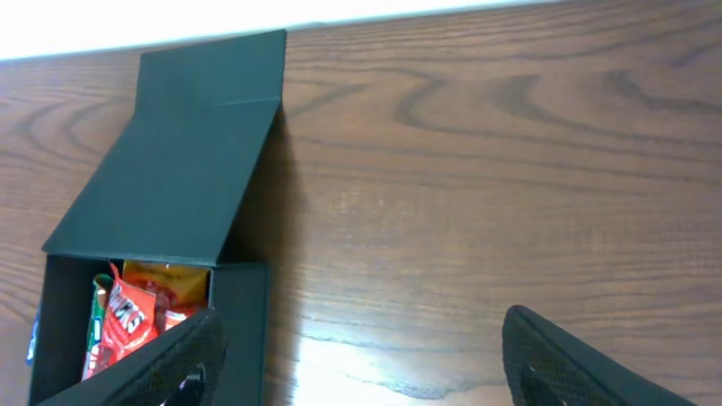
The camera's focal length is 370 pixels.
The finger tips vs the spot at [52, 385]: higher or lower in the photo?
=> Higher
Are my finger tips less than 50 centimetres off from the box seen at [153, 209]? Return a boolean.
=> True
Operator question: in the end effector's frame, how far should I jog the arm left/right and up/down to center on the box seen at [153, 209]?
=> 18.8 centimetres to the left and 7.4 centimetres down
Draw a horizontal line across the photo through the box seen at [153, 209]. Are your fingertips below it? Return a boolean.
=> True
